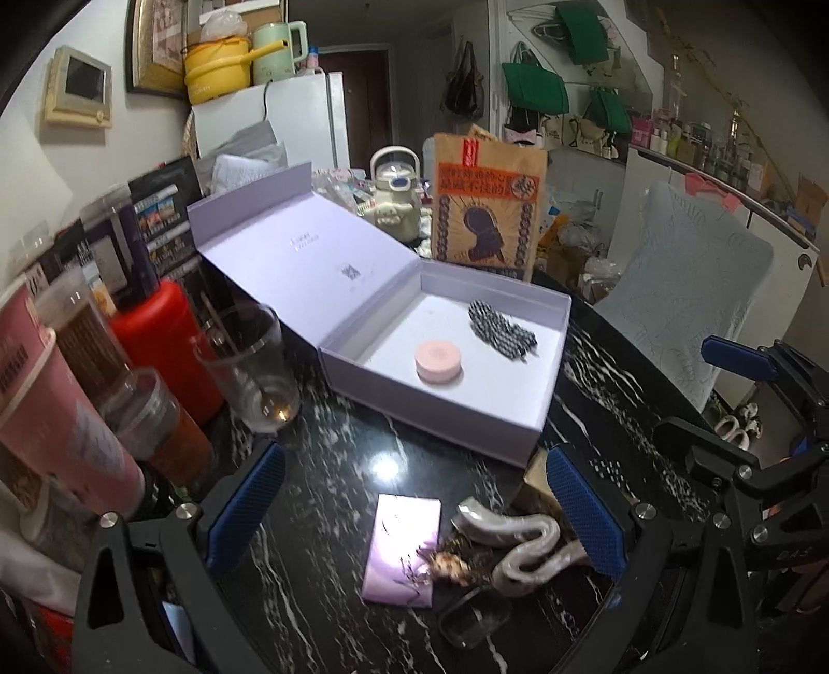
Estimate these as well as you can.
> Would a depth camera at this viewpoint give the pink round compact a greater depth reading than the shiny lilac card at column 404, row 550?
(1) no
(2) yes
2
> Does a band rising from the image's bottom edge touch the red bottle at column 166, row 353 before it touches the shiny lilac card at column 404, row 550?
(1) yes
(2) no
2
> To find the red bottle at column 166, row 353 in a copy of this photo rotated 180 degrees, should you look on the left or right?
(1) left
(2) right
2
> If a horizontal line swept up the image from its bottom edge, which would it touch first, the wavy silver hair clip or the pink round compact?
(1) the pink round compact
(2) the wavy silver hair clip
2
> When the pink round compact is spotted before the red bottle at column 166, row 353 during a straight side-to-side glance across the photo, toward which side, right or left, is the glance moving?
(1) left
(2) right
1
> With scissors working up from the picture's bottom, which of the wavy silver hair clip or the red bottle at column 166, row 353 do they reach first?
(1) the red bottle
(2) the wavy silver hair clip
2
